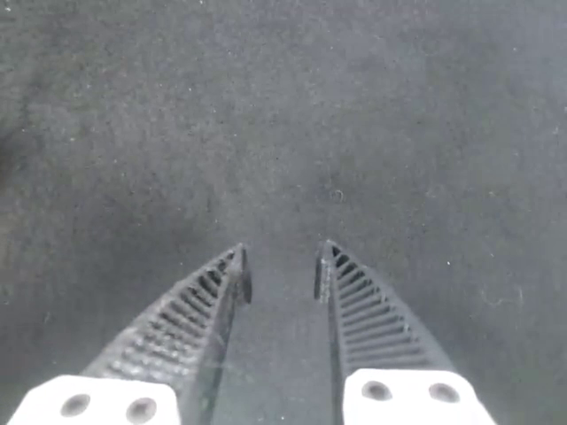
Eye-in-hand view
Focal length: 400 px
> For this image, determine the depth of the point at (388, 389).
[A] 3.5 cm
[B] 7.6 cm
[B]
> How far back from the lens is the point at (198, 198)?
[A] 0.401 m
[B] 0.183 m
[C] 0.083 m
[B]
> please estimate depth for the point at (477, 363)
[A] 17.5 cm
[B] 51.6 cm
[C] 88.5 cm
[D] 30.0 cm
[A]
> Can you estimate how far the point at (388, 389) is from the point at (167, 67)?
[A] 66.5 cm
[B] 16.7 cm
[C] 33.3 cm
[B]
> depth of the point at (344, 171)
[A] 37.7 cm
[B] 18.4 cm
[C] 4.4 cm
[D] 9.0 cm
[B]
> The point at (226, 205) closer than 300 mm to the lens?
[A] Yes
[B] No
[A]
